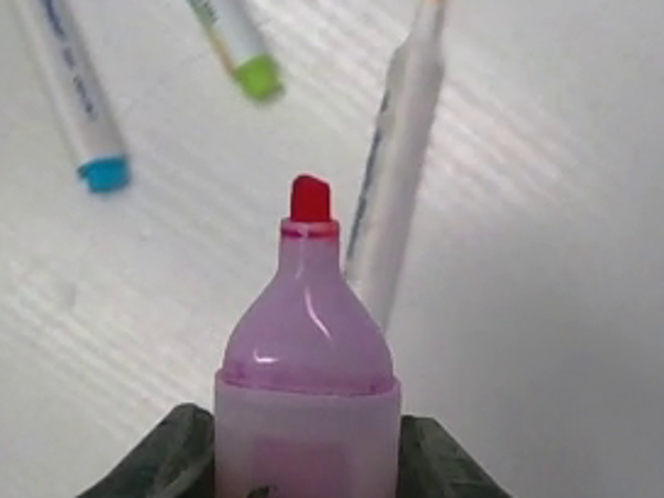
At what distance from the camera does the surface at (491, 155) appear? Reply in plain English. The surface at (491, 155) lies at roughly 24.0 cm from the camera.
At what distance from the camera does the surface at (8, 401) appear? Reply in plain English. The surface at (8, 401) lies at roughly 26.0 cm from the camera.
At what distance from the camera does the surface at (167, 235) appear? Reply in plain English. The surface at (167, 235) lies at roughly 25.2 cm from the camera.
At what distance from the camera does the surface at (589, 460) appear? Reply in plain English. The surface at (589, 460) lies at roughly 23.7 cm from the camera.
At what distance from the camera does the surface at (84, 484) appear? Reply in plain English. The surface at (84, 484) lies at roughly 25.7 cm from the camera.
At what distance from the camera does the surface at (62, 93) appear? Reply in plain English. The surface at (62, 93) lies at roughly 24.6 cm from the camera.
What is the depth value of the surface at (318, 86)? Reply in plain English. The z-distance from the camera to the surface at (318, 86) is 24.6 cm.
